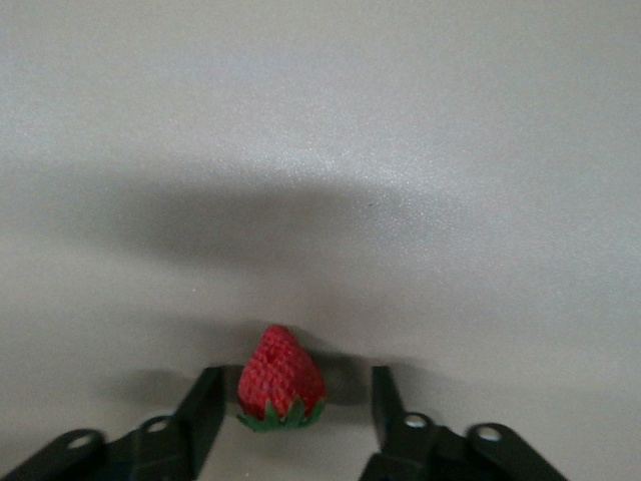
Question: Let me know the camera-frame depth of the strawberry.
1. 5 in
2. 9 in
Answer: 1

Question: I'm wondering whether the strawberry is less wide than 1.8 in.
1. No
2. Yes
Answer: 2

